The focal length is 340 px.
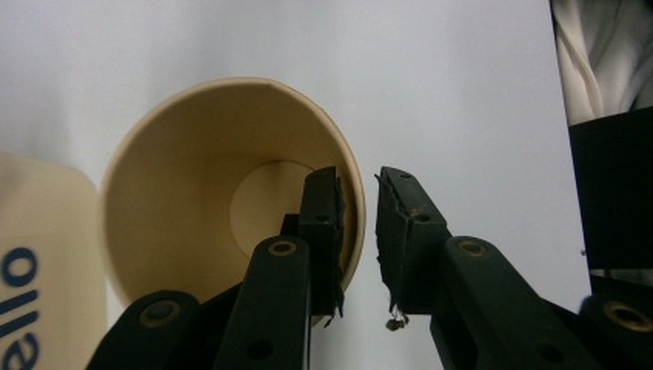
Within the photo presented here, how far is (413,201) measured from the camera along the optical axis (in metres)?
0.083

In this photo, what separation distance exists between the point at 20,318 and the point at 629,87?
309 millimetres

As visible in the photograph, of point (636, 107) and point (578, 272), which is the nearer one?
point (578, 272)

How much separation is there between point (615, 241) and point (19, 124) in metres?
0.317

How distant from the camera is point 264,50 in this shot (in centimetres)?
17.6

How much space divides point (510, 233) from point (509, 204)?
0.014 meters

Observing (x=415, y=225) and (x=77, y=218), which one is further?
(x=77, y=218)

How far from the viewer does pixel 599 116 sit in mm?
187

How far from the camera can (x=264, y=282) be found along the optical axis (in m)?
0.061

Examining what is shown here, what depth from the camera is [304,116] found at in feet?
0.283

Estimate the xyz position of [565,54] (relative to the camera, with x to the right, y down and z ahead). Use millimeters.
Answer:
(142, -78, 197)

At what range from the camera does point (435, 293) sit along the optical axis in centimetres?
7.8

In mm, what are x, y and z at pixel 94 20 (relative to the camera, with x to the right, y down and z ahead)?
(-128, -91, 183)

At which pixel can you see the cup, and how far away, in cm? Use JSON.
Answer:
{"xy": [216, 185], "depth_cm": 13.7}

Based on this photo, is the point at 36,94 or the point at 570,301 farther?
the point at 36,94

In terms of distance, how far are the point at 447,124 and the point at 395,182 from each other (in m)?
0.091

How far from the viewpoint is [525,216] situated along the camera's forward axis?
0.162m

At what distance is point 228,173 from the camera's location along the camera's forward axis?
0.143 metres
